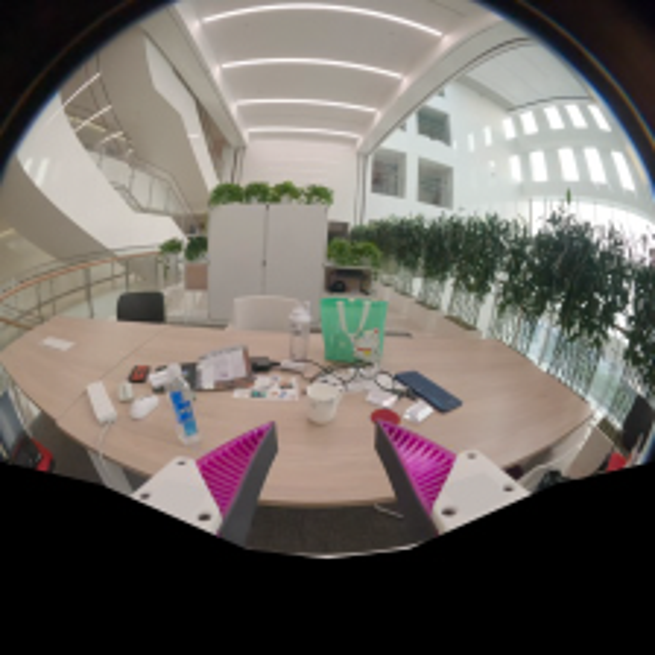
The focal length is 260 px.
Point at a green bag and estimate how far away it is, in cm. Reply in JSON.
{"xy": [352, 328], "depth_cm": 101.7}
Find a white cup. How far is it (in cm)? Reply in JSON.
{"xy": [323, 399], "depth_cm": 64.0}
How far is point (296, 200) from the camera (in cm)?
308.9
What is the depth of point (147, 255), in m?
3.797
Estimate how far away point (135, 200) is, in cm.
342.8
